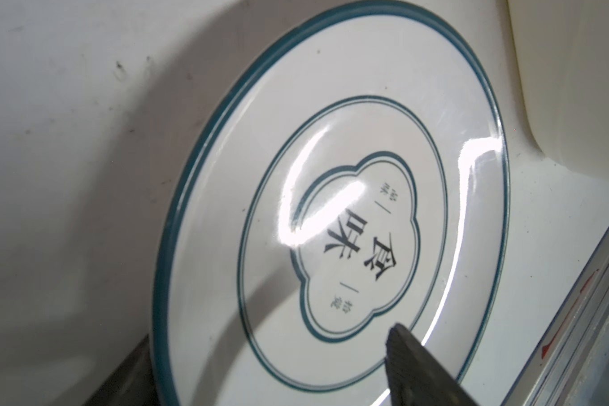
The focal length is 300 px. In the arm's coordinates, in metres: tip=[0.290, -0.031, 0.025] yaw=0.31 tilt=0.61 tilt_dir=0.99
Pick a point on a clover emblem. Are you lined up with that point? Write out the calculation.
Clover emblem: pixel (337, 229)
Spot straight below the gripper: (260, 322)
Offset right in the image: about 0.033 m
Offset up in the image: about 0.025 m
Image right, in the arm's axes = (cos(yaw), sin(yaw)) = (cos(0.31), sin(0.31)) = (0.952, 0.305)
Image up, in the arm's axes = (-sin(yaw), cos(yaw)) = (-0.305, 0.952)
Move = offset right * image right + offset up * image up = 0.033 * (0.952, 0.305) + 0.025 * (-0.305, 0.952) = (0.024, 0.034) m
New position = tip + move = (0.290, -0.031) + (0.024, 0.034) = (0.314, 0.003) m
Distance to move = sqrt(0.024^2 + 0.034^2) = 0.042 m
Lined up (within 0.02 m)? 0.042 >= 0.02, so no
